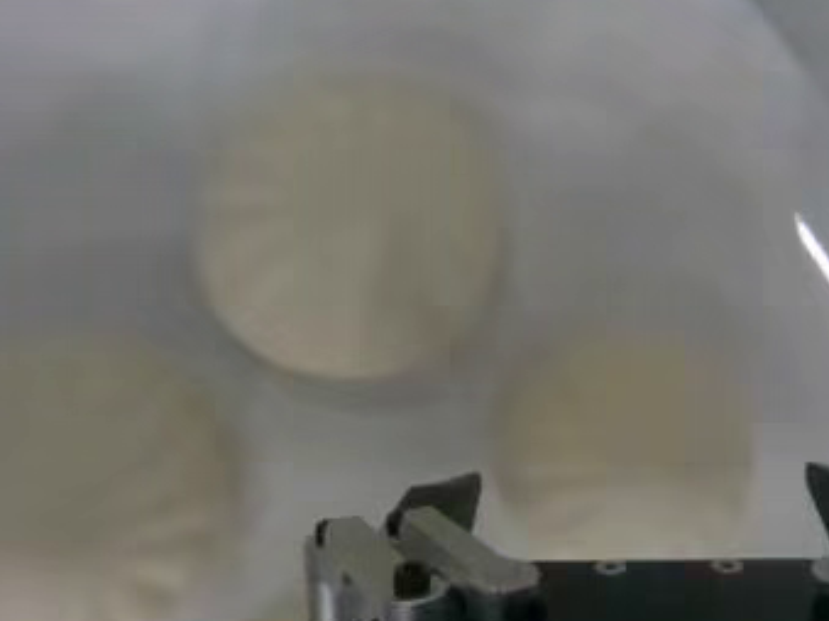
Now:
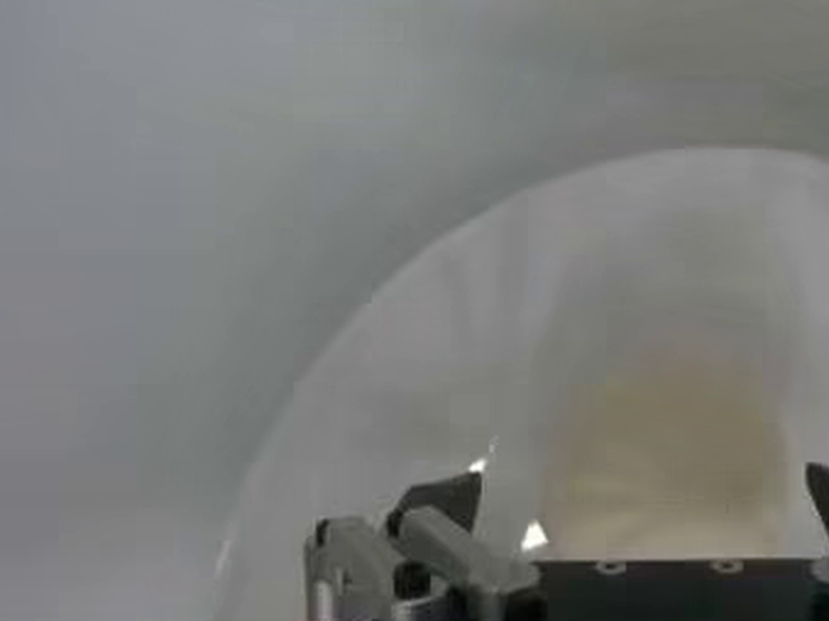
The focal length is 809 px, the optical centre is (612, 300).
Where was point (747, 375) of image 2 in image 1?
[444, 111]
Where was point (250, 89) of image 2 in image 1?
out of view
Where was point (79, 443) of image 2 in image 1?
out of view
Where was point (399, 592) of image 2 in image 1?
on the gripper
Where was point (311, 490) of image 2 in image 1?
out of view
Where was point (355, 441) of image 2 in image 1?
out of view
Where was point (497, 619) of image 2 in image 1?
on the gripper
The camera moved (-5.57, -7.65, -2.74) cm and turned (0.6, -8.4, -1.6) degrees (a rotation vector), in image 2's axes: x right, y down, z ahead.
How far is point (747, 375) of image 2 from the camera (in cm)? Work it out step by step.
In image 1: (444, 111)
Lens distortion: small
With the camera's turn undone = (444, 111) rotated by (-0.6, 8.4, 1.6) degrees = (570, 120)
Disparity in y = 120 − 375 = -255 px
Pixels from centre = 120 − 300 = -180 px
Depth = (focal length × move down − pixels from centre × move ahead) ÷ disparity = (809 × (-7.65) − (-180) × (-2.74)) ÷ (-255) = (-6188.85 − 493.2) ÷ (-255) = -6682.05 ÷ (-255) = 26.2 cm
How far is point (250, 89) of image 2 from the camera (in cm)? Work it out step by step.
In image 1: out of view, so can't triangulate
Estimated depth ≈ 23.2 cm
